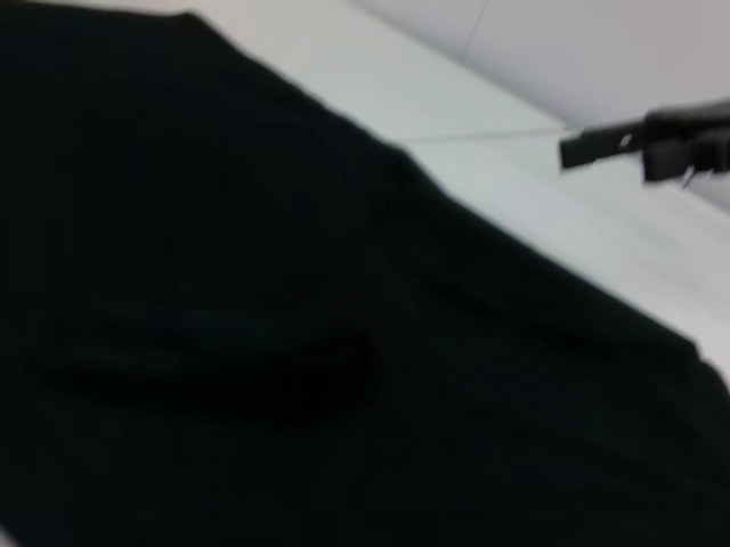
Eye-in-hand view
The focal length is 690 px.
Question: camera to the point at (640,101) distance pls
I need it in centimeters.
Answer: 89.8 cm

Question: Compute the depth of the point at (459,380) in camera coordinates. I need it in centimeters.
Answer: 37.9 cm

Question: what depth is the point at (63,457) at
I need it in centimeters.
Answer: 25.6 cm

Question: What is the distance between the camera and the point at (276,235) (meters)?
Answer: 0.444 m

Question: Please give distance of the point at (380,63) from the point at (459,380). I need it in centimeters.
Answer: 61.3 cm

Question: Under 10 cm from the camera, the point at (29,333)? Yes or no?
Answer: no

